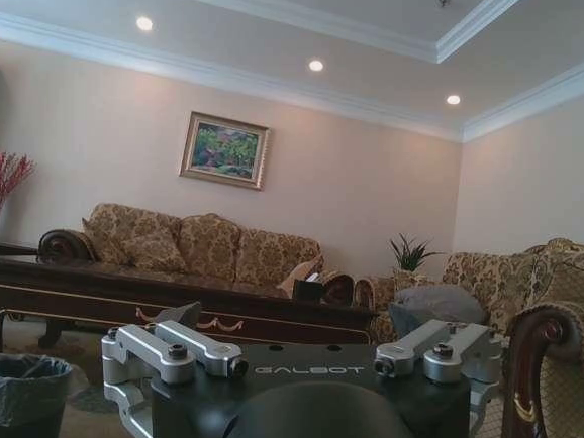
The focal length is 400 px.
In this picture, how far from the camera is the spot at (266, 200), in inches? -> 155 in
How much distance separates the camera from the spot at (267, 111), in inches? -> 158 in
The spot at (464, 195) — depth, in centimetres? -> 434 cm
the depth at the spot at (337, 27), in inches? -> 124 in
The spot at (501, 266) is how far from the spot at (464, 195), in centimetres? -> 195 cm
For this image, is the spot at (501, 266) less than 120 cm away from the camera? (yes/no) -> no
